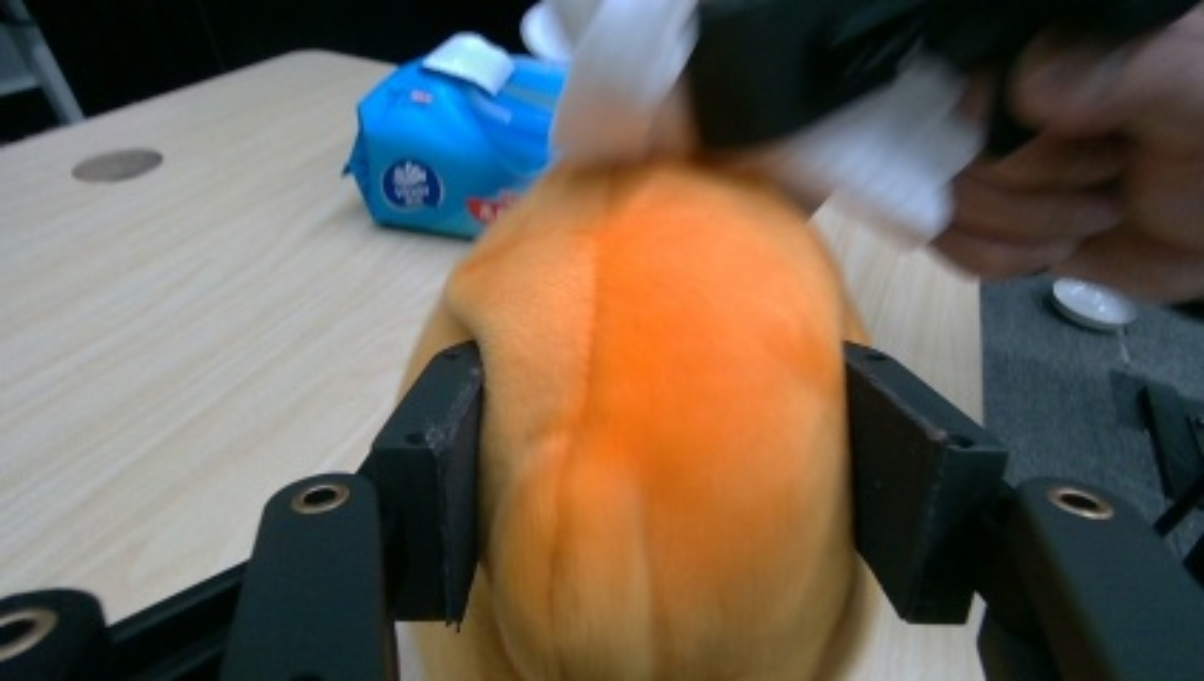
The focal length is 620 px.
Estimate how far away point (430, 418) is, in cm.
7.4
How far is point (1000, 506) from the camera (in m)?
0.07
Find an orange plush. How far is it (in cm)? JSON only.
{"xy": [646, 299], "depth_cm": 8.6}
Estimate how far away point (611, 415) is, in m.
0.08
